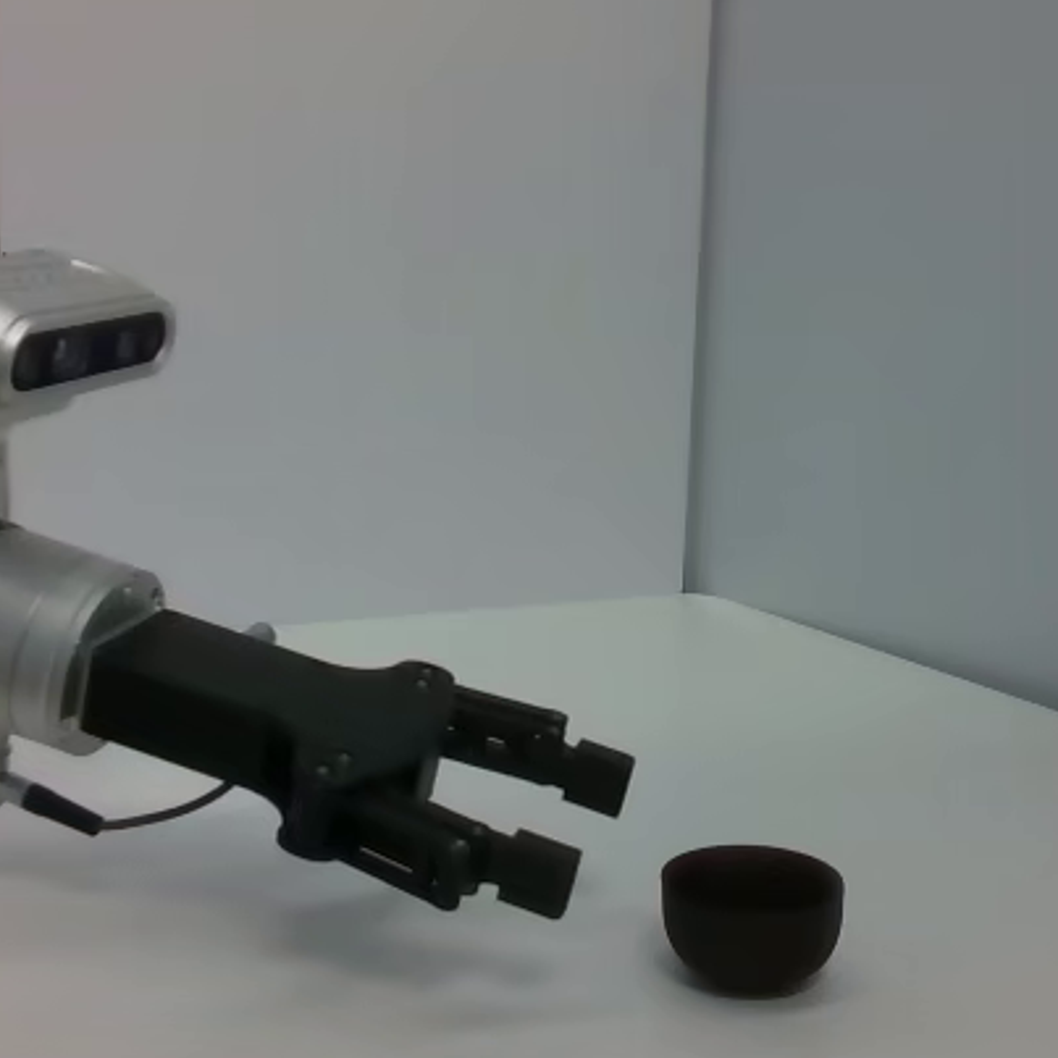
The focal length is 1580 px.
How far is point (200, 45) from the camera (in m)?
0.781
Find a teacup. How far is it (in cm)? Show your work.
Position in the image: (752, 914)
Endpoints: (665, 922), (841, 922)
Apparent span = 841 − 665 = 176 px
Real span ≈ 4.7 cm
Distance from the camera = focal length × real span ÷ apparent span = 1580 × 4.7 ÷ 176 = 42.2 cm
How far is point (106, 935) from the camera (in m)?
0.459
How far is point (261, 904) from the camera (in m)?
0.486
